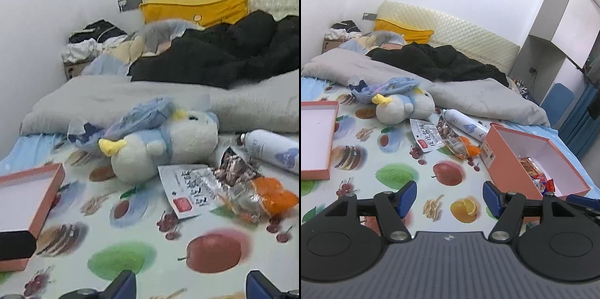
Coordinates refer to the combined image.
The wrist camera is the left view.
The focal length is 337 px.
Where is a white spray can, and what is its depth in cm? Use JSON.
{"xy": [276, 150], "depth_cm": 62.2}
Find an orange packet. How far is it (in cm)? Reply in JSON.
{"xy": [271, 198], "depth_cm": 52.6}
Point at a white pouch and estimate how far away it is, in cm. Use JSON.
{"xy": [190, 189], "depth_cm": 60.7}
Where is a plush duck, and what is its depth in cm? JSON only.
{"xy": [158, 144], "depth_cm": 62.2}
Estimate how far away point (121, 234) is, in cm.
54.8
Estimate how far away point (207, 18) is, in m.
1.723
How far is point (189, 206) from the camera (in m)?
0.582
